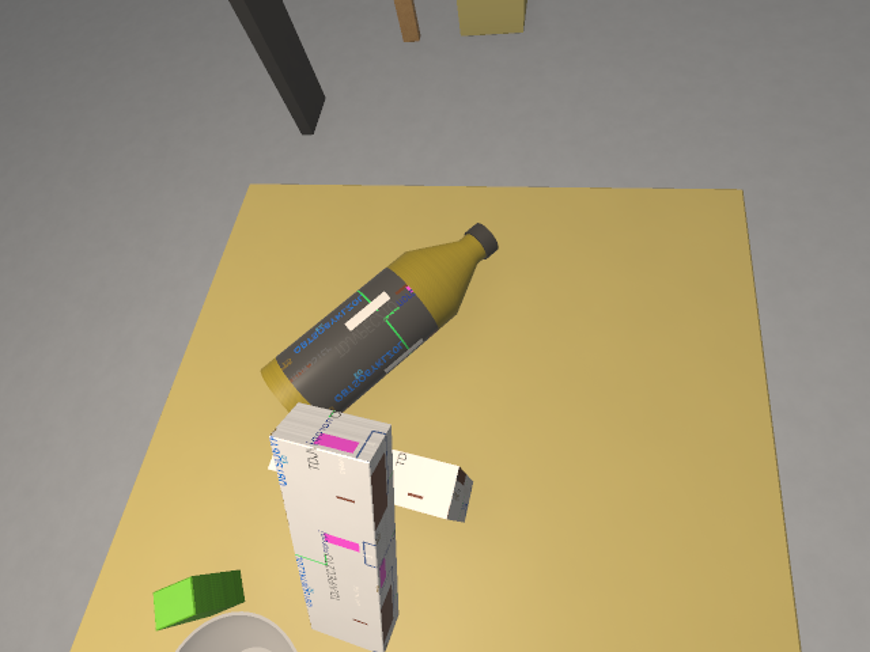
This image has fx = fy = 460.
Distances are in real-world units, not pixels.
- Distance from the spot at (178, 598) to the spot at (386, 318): 0.231 m
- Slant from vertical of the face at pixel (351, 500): 37°
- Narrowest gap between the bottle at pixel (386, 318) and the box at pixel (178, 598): 0.116 m
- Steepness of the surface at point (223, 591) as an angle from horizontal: 90°
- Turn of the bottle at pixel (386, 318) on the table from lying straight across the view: 40°
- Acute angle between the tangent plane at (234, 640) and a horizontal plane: 46°
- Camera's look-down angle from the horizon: 64°
